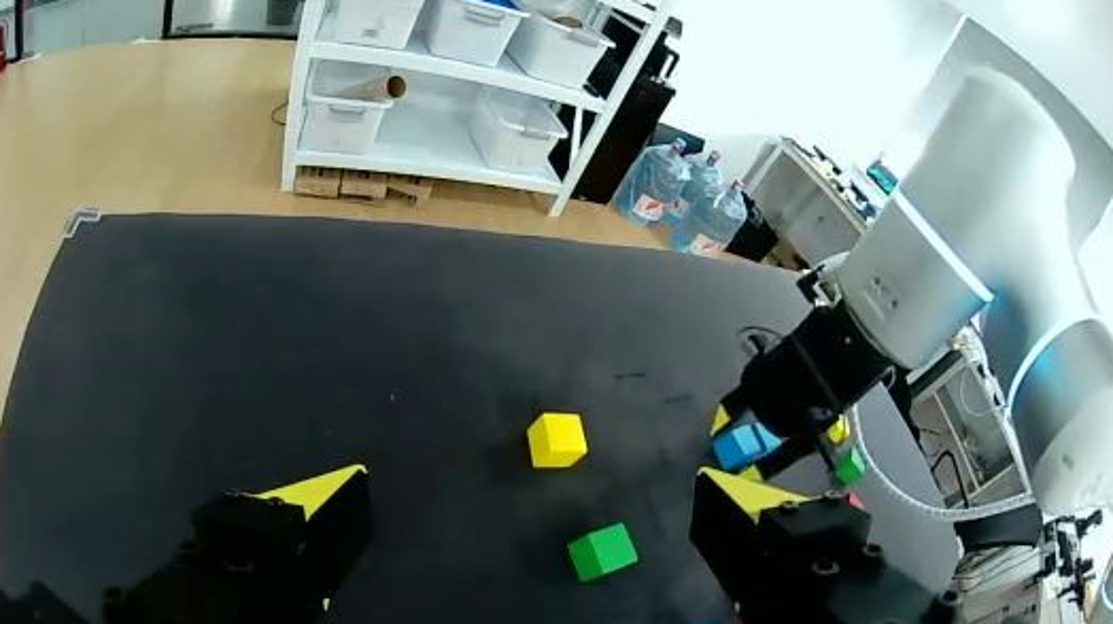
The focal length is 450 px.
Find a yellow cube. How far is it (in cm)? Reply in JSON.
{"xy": [559, 434], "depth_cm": 30.1}
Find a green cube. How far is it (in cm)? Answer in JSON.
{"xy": [606, 550], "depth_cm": 25.4}
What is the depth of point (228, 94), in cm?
165.5
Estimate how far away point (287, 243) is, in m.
0.349
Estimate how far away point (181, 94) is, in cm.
152.4
